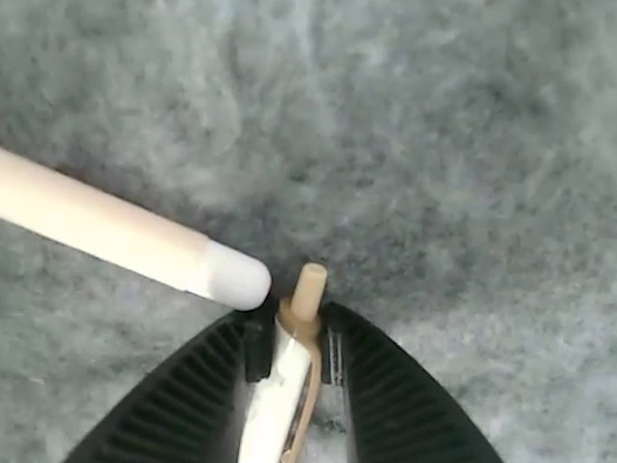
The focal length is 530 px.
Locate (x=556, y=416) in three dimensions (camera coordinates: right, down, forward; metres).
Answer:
(0.060, 0.045, 0.126)

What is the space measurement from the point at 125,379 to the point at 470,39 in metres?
0.107

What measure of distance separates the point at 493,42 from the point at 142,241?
0.248 feet

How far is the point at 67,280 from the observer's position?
0.119m

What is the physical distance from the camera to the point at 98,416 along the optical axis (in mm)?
135

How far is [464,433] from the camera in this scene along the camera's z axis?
0.087 m

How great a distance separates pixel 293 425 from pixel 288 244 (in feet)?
0.149

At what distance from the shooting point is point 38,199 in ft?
0.339

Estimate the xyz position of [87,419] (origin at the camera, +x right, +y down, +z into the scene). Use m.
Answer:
(-0.055, 0.047, 0.135)

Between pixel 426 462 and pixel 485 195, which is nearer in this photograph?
pixel 426 462

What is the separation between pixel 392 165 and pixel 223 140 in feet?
0.109

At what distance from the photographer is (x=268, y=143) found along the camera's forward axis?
102 millimetres

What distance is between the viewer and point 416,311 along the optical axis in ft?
0.382

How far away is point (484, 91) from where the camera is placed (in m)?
0.095

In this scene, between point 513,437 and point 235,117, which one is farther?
point 513,437

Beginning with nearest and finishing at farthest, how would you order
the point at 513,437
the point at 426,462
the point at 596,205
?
1. the point at 426,462
2. the point at 596,205
3. the point at 513,437

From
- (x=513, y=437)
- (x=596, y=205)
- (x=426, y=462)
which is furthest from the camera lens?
(x=513, y=437)

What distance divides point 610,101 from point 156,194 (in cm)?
8.8

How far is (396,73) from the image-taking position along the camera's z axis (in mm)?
95

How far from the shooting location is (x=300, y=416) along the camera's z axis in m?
0.123

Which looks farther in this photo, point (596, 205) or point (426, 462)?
point (596, 205)

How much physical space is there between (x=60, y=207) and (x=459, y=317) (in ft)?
0.281

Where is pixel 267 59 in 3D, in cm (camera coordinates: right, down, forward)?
(-0.7, -3.1, 9.5)
